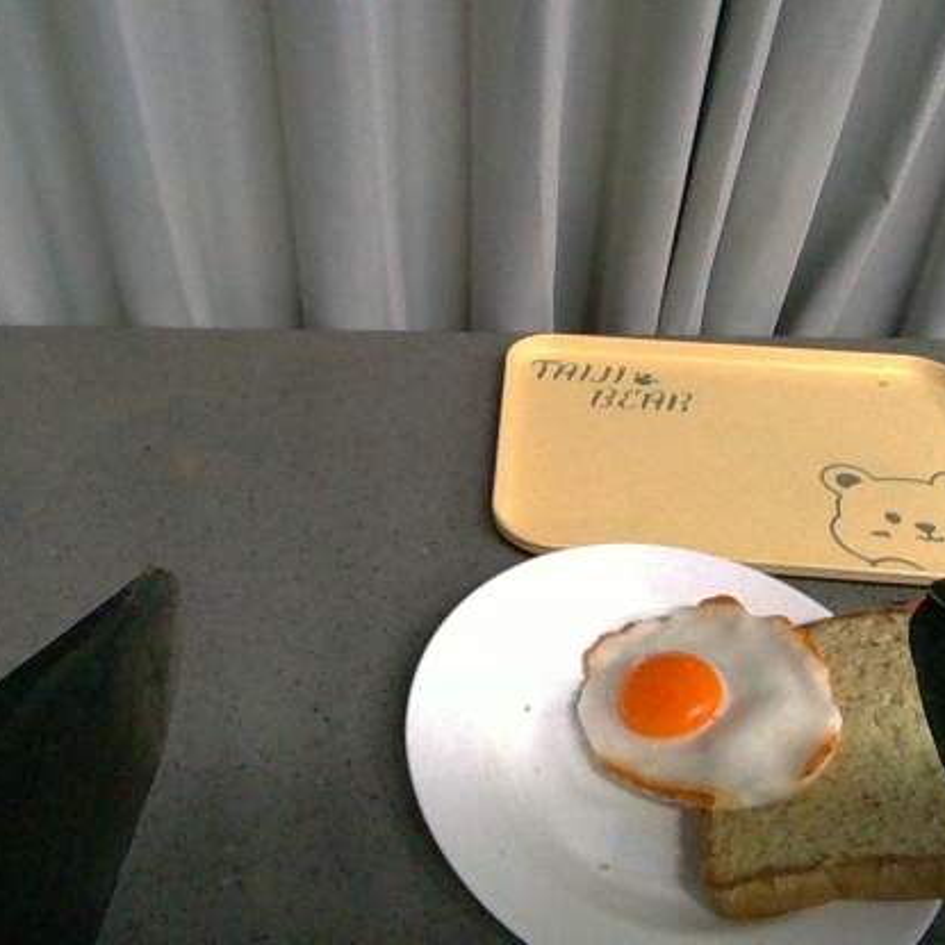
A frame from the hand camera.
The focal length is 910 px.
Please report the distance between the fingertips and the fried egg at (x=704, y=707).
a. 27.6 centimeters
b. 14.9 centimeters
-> a
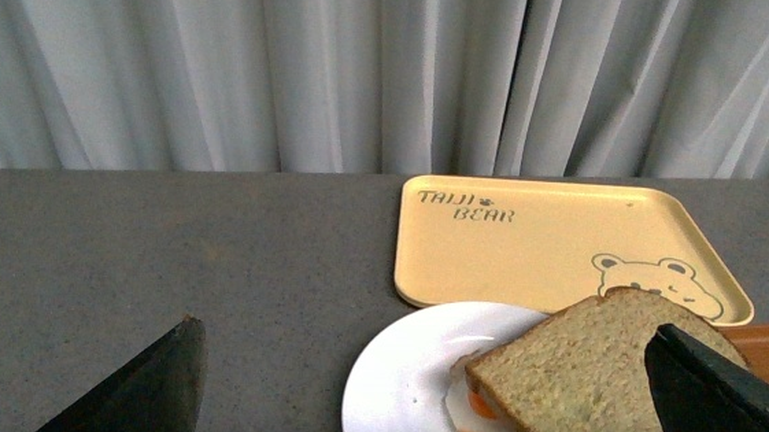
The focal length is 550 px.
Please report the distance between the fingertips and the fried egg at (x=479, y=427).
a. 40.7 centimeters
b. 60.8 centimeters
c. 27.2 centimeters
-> c
